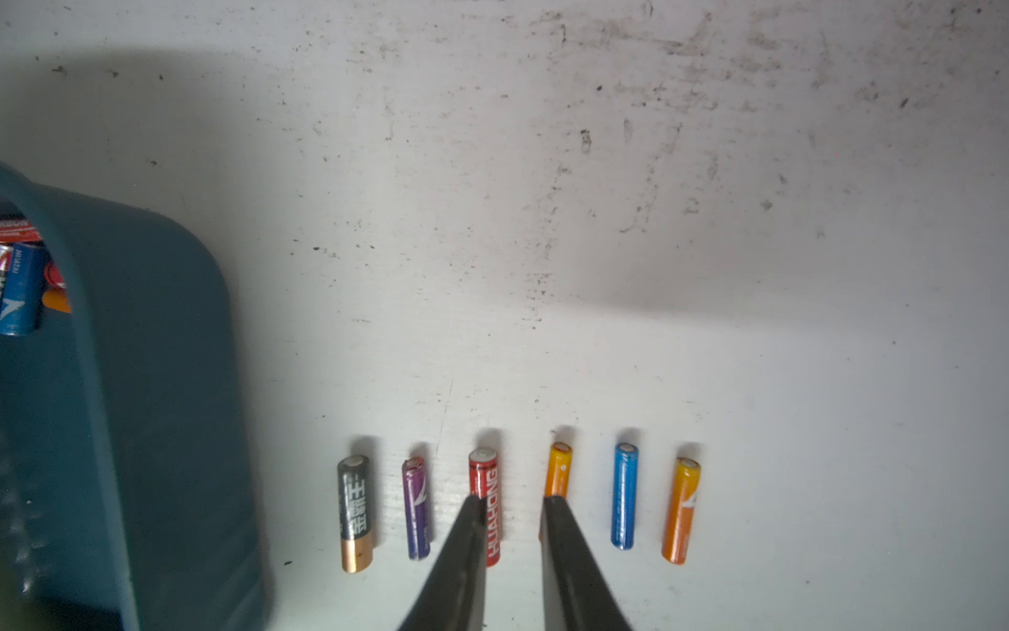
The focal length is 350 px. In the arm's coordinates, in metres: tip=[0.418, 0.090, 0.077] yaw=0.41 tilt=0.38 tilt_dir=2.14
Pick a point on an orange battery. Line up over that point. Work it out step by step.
Orange battery: pixel (688, 469)
Going straight down, the gripper lands at: (516, 418)
Offset right in the picture ≈ 0.075 m
Offset up in the picture ≈ -0.016 m
Picture right, in the arm's axes = (cos(yaw), sin(yaw)) = (cos(0.41), sin(0.41)) = (0.917, 0.399)
Picture up, in the arm's axes = (-sin(yaw), cos(yaw)) = (-0.399, 0.917)
Move = offset right · picture right + offset up · picture up = 0.075 · (0.917, 0.399) + (-0.016) · (-0.399, 0.917) = (0.075, 0.015) m
Goal = tip + move = (0.418, 0.090) + (0.075, 0.015) = (0.493, 0.105) m
Length of the move = √(0.075² + 0.015²) = 0.076 m
Lined up before the move (within 0.02 m)? 0.076 ≥ 0.02, so no
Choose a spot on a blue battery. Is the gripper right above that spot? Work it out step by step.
Blue battery: pixel (625, 467)
Going straight down, the gripper lands at: (516, 418)
Offset right in the picture ≈ 0.048 m
Offset up in the picture ≈ -0.017 m
Picture right, in the arm's axes = (cos(yaw), sin(yaw)) = (cos(0.41), sin(0.41)) = (0.917, 0.399)
Picture up, in the arm's axes = (-sin(yaw), cos(yaw)) = (-0.399, 0.917)
Move = offset right · picture right + offset up · picture up = 0.048 · (0.917, 0.399) + (-0.017) · (-0.399, 0.917) = (0.051, 0.004) m
Goal = tip + move = (0.418, 0.090) + (0.051, 0.004) = (0.469, 0.094) m
Length of the move = √(0.051² + 0.004²) = 0.051 m
Lined up (within 0.02 m)? 0.051 ≥ 0.02, so no
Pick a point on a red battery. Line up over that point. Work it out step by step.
Red battery: pixel (481, 456)
Going straight down, the gripper lands at: (516, 418)
Offset right in the picture ≈ -0.015 m
Offset up in the picture ≈ -0.014 m
Picture right, in the arm's axes = (cos(yaw), sin(yaw)) = (cos(0.41), sin(0.41)) = (0.917, 0.399)
Picture up, in the arm's axes = (-sin(yaw), cos(yaw)) = (-0.399, 0.917)
Move = offset right · picture right + offset up · picture up = -0.015 · (0.917, 0.399) + (-0.014) · (-0.399, 0.917) = (-0.008, -0.019) m
Goal = tip + move = (0.418, 0.090) + (-0.008, -0.019) = (0.410, 0.071) m
Length of the move = √((-0.008)² + (-0.019)²) = 0.021 m
Lined up before the move (within 0.02 m)? 0.021 ≥ 0.02, so no
